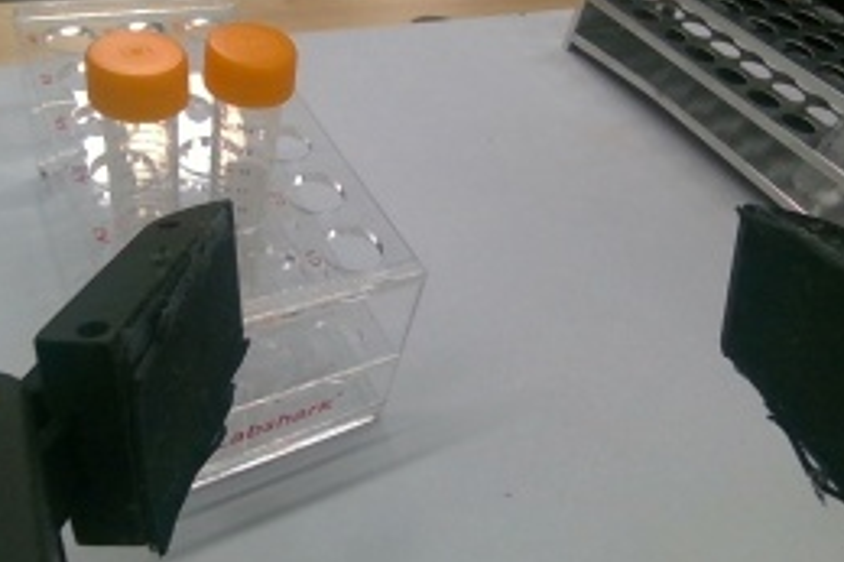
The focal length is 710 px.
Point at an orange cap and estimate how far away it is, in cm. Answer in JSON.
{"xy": [137, 60], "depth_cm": 14.6}
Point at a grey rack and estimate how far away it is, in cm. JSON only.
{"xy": [647, 27], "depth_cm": 41.4}
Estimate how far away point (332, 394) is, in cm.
21.0
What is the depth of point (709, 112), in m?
0.399
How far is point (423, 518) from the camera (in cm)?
21.3
